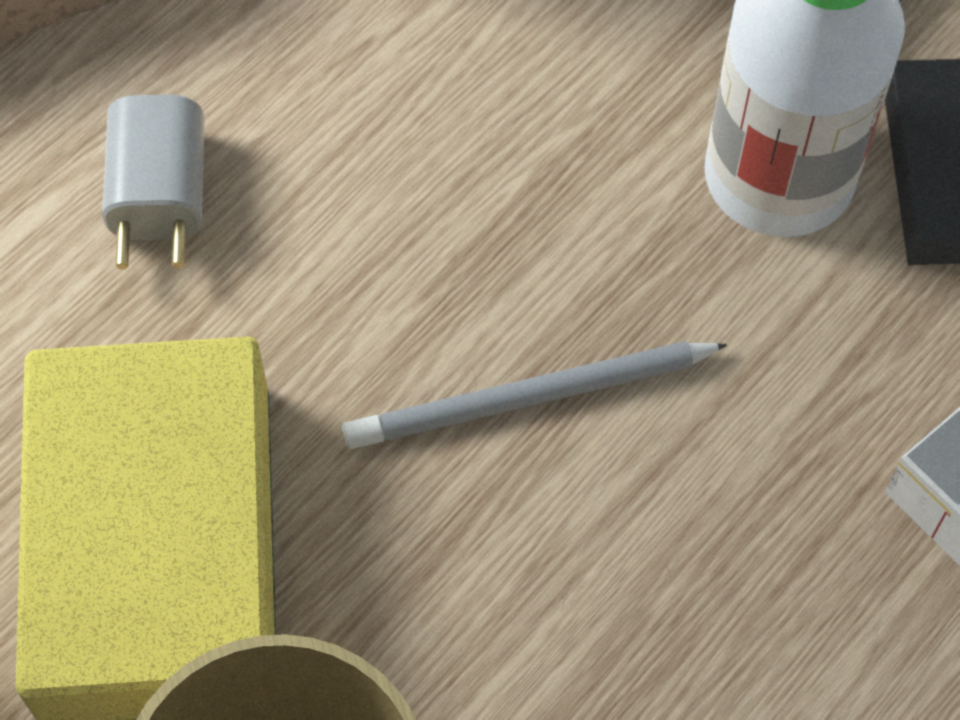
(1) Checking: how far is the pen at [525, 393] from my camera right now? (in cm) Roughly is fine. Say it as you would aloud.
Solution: Sixty-nine centimetres.
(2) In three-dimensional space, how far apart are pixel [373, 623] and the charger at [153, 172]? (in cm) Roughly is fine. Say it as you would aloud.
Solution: Seventeen centimetres.
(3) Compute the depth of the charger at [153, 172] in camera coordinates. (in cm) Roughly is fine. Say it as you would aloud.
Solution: Seventy centimetres.
